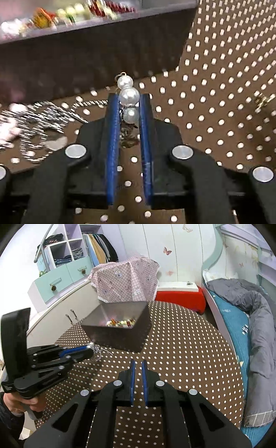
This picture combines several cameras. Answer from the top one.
shallower of the metal box at (86, 54) and the spot at (1, 25): The metal box at (86, 54)
closer to viewer the spot at (187, 168) vs the spot at (244, 1): The spot at (187, 168)
farther from lens, the spot at (80, 192) or the spot at (116, 69): The spot at (116, 69)
camera-to-spot at (166, 90) distance: 20.2 centimetres
sensor-to-spot at (21, 31) distance: 20.1 centimetres
